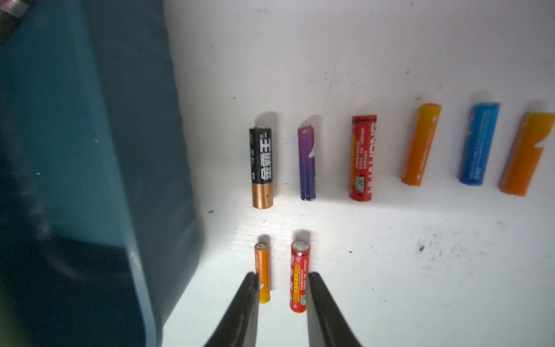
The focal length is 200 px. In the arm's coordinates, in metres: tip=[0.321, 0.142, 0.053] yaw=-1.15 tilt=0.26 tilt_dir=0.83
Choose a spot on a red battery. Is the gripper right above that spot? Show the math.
Red battery: at (299, 276)
Where the gripper would land: (285, 233)
Gap right in the picture ≈ 0.011 m
Gap up in the picture ≈ -0.025 m
Picture right, in the arm's axes = (cos(yaw), sin(yaw)) = (cos(-1.15), sin(-1.15)) = (0.408, -0.913)
Picture up, in the arm's axes = (-sin(yaw), cos(yaw)) = (0.913, 0.408)
Move = gap right × picture right + gap up × picture up = 0.011 × (0.408, -0.913) + (-0.025) × (0.913, 0.408) = (-0.018, -0.020) m
New position = tip + move = (0.321, 0.142) + (-0.018, -0.020) = (0.303, 0.122) m
Distance to move = √((-0.018)² + (-0.020)²) = 0.027 m
Lined up (within 0.02 m)? 0.027 ≥ 0.02, so no
